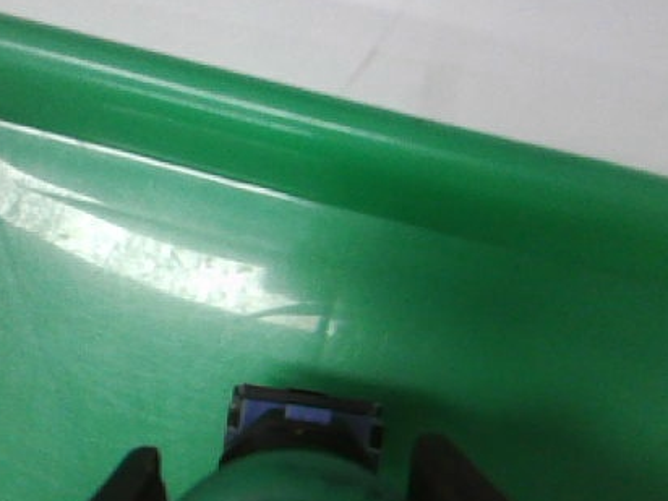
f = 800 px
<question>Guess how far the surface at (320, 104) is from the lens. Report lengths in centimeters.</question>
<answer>The surface at (320, 104) sits about 16.6 centimeters away.</answer>
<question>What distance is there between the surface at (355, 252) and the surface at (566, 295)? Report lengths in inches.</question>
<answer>The distance is about 2.0 inches.</answer>
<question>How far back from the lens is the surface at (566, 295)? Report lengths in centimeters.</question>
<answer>Depth: 19.0 centimeters.</answer>
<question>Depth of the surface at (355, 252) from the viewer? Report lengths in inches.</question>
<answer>7.5 inches from the camera.</answer>
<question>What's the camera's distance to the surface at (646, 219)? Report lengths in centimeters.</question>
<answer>Around 16.3 centimeters.</answer>
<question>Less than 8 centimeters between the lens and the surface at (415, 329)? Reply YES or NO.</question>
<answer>NO</answer>
